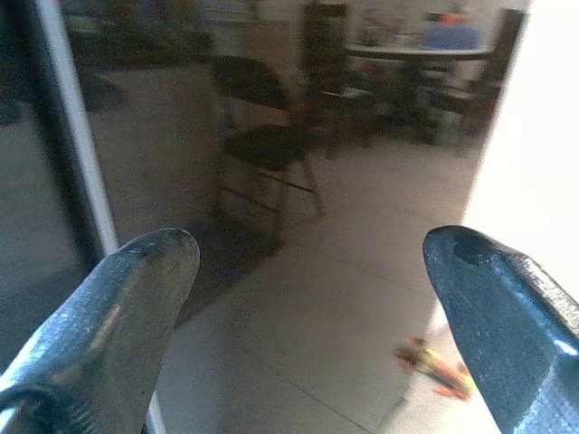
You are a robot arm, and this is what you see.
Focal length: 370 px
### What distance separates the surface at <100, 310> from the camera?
6.1 cm

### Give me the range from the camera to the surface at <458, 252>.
8.1 cm

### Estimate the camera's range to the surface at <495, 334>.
7.1 cm

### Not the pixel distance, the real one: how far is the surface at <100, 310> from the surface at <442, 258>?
7.2 cm

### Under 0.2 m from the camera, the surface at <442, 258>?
yes

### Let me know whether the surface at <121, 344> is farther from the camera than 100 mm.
no

